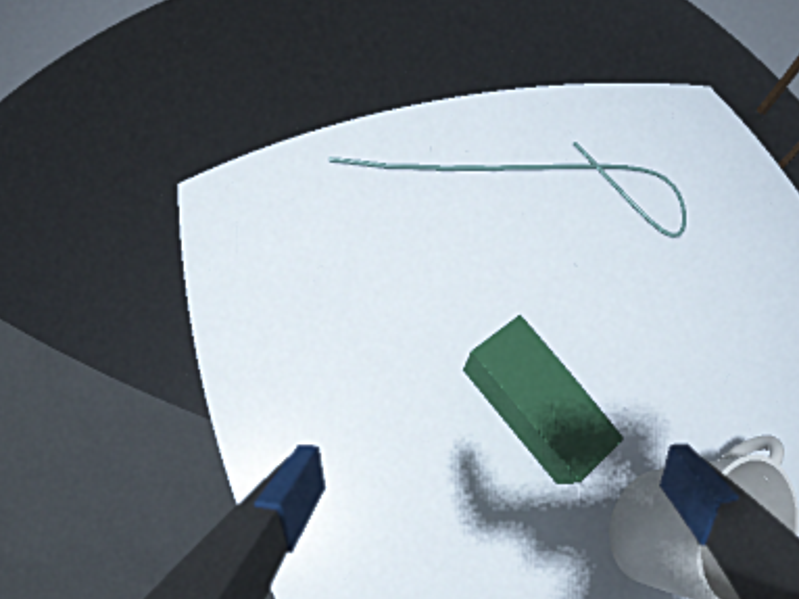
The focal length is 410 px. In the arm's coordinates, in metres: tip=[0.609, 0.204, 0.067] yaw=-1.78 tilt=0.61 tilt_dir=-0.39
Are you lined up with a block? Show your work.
Block: pixel (541, 401)
Where the gripper would land if lowered vertically: (450, 480)
Gap right in the image ≈ 0.046 m
Gap up in the image ≈ 0.043 m
Image right, in the arm's axes = (cos(yaw), sin(yaw)) = (cos(-1.78), sin(-1.78)) = (-0.208, -0.978)
Image up, in the arm's axes = (-sin(yaw), cos(yaw)) = (0.978, -0.208)
Move = gap right * image right + gap up * image up = 0.046 * (-0.208, -0.978) + 0.043 * (0.978, -0.208) = (0.032, -0.054) m
New position = tip + move = (0.609, 0.204) + (0.032, -0.054) = (0.641, 0.150) m
Distance to move = sqrt(0.032^2 + (-0.054)^2) = 0.063 m
Lined up (within 0.02 m)? 0.063 >= 0.02, so no
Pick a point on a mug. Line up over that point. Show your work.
Mug: pixel (668, 543)
Where the gripper would land if lowered vertically: (450, 480)
Gap right in the image ≈ 0.105 m
Gap up in the image ≈ -0.039 m
Image right, in the arm's axes = (cos(yaw), sin(yaw)) = (cos(-1.78), sin(-1.78)) = (-0.208, -0.978)
Image up, in the arm's axes = (-sin(yaw), cos(yaw)) = (0.978, -0.208)
Move = gap right * image right + gap up * image up = 0.105 * (-0.208, -0.978) + (-0.039) * (0.978, -0.208) = (-0.060, -0.095) m
New position = tip + move = (0.609, 0.204) + (-0.060, -0.095) = (0.549, 0.109) m
Distance to move = sqrt((-0.060)^2 + (-0.095)^2) = 0.112 m
Lined up to begin with (within 0.02 m)? 0.112 >= 0.02, so no
